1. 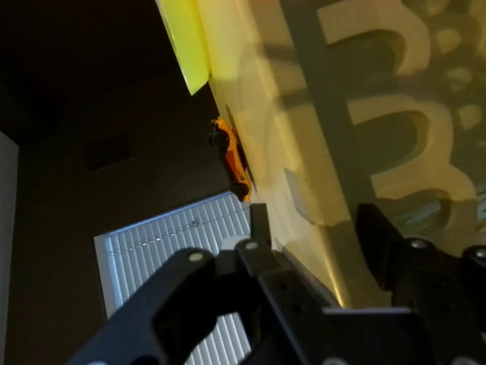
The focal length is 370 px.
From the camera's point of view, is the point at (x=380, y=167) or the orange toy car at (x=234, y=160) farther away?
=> The orange toy car at (x=234, y=160)
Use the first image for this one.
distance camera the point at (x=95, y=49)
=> Around 2.46 m
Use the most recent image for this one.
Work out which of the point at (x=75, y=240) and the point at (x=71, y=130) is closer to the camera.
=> The point at (x=75, y=240)
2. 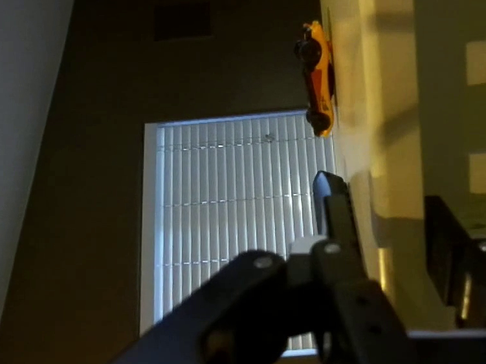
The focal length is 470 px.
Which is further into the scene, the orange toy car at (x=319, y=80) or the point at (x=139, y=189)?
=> The point at (x=139, y=189)
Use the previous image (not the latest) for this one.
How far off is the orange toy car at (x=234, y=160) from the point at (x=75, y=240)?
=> Around 2.26 m
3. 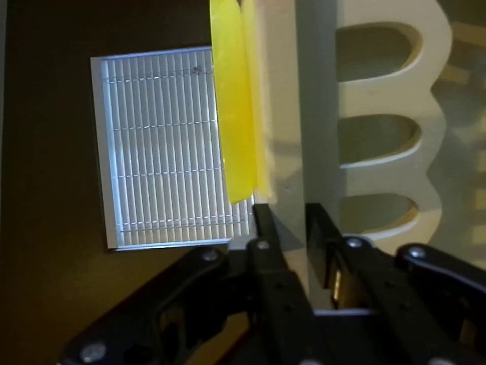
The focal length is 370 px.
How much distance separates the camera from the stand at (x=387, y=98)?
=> Around 0.17 m
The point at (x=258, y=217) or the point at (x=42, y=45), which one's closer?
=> The point at (x=258, y=217)
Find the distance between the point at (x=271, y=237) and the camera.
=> Around 0.13 m
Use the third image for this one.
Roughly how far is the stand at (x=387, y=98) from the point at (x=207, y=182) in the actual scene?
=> Around 1.99 m
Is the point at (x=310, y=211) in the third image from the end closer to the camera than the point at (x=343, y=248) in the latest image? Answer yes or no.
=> No
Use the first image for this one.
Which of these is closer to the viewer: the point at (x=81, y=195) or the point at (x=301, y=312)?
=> The point at (x=301, y=312)
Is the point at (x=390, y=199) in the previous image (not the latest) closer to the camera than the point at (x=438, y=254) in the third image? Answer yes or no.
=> No
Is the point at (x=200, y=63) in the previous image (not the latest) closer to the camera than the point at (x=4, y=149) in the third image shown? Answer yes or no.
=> No
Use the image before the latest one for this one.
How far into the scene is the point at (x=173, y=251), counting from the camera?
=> Around 2.23 m
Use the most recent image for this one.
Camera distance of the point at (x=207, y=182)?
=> Around 2.14 m
